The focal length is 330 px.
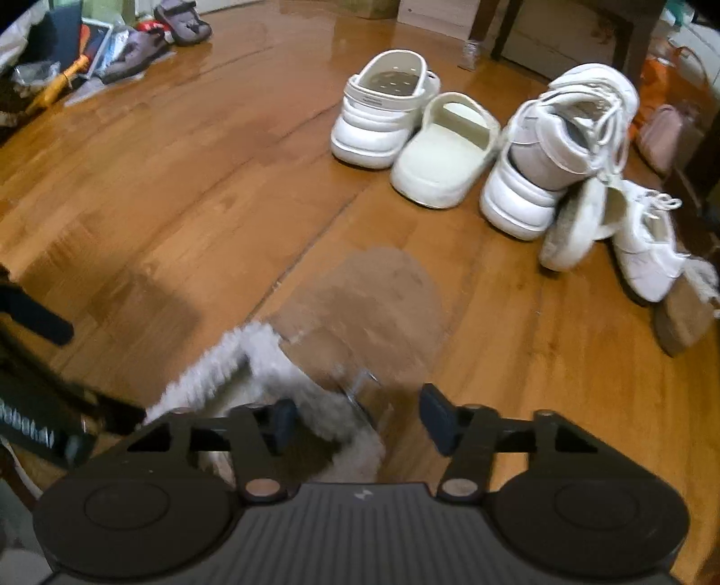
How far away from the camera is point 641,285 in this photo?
289 mm

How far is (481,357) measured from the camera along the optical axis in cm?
25.0

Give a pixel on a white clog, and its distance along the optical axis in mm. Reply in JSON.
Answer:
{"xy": [378, 117], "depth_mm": 307}

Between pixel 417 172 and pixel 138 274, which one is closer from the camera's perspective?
pixel 138 274

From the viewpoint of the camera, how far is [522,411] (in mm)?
229

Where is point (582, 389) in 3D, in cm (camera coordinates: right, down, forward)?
(19.3, 6.8, 24.4)

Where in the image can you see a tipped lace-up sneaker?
(644, 252)

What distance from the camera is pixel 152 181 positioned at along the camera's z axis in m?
0.315

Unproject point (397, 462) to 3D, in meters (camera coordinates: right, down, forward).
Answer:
(0.022, 0.098, 0.201)

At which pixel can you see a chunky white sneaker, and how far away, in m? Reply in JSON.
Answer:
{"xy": [563, 148], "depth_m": 0.219}

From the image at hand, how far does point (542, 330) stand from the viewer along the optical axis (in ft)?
0.893

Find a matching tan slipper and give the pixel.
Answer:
[683,314]

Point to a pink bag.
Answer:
[667, 135]

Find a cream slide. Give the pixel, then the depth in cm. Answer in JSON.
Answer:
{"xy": [445, 152], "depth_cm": 35.2}

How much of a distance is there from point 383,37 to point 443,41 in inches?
9.88

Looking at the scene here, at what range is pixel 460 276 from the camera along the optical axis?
0.291 meters

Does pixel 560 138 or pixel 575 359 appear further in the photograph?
pixel 575 359

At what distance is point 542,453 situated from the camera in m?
0.064

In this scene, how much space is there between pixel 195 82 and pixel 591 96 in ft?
2.104

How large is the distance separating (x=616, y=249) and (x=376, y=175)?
31.1cm

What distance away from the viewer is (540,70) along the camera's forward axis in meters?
0.813

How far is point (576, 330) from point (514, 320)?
0.073 meters

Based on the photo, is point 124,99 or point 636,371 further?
point 124,99
